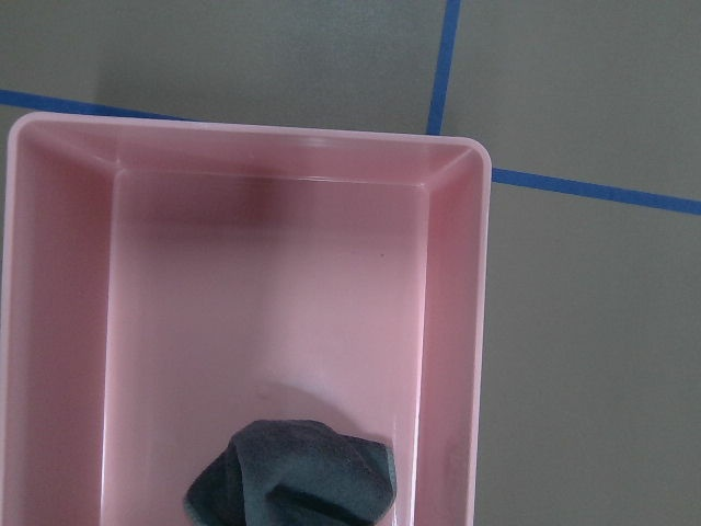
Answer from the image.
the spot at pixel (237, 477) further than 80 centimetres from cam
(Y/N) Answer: N.
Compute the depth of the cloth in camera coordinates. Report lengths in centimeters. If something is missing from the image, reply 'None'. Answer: 31.2 centimetres.
